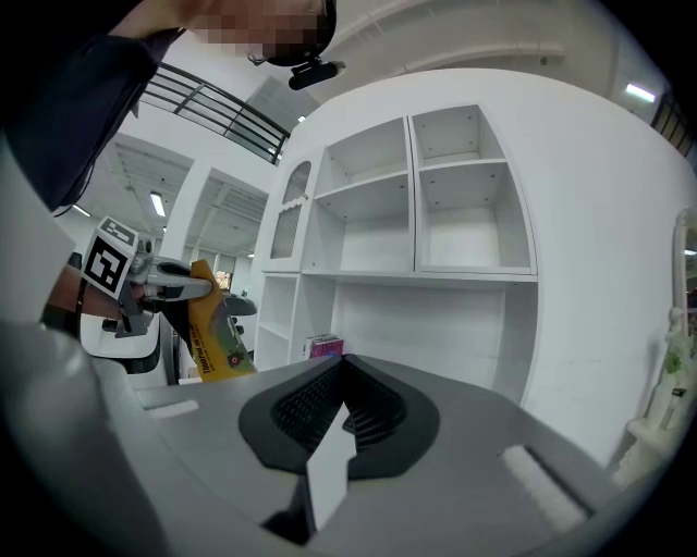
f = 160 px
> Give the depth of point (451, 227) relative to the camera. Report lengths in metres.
It's 0.547 metres away.
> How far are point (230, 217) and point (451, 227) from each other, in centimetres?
Somewhere around 356.8 centimetres.
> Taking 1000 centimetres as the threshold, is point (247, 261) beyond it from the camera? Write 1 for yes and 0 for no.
0
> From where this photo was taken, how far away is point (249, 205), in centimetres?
I'd estimate 223.8 centimetres.
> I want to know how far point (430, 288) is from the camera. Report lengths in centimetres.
That's 58.1 centimetres.
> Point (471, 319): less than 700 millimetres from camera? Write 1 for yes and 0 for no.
1
